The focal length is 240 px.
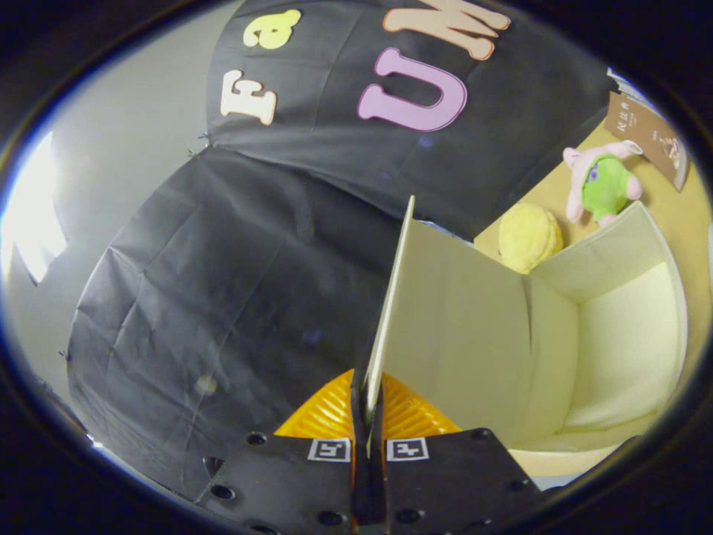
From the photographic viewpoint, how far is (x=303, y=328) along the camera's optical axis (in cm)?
64.3

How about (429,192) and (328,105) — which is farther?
(429,192)

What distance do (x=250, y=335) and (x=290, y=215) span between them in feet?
1.558

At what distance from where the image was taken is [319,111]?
655 millimetres

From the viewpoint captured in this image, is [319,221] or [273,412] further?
[319,221]

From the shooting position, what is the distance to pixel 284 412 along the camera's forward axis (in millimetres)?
508

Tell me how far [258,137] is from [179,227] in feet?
1.675

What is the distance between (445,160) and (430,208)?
23.3cm

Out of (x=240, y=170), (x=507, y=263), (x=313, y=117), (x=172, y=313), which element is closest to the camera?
(x=507, y=263)

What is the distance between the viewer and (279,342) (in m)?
0.609

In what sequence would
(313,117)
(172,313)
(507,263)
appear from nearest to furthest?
(507,263), (172,313), (313,117)

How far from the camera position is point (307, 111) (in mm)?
663

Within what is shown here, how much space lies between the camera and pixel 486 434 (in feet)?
0.194

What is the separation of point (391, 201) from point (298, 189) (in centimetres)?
35.9

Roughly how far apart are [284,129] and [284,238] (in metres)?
0.488

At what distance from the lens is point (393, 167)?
0.775m

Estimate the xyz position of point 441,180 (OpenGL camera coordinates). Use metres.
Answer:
(0.285, 0.342, -0.749)

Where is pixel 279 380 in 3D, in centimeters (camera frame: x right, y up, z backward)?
(-20.6, -33.7, -55.3)

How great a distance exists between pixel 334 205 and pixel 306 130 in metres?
0.350

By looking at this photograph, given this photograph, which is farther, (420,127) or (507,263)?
(420,127)

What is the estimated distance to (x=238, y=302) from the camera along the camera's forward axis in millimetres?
639

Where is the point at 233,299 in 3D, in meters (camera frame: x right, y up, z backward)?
(-0.358, -0.104, -0.640)

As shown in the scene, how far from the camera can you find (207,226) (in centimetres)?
73.3
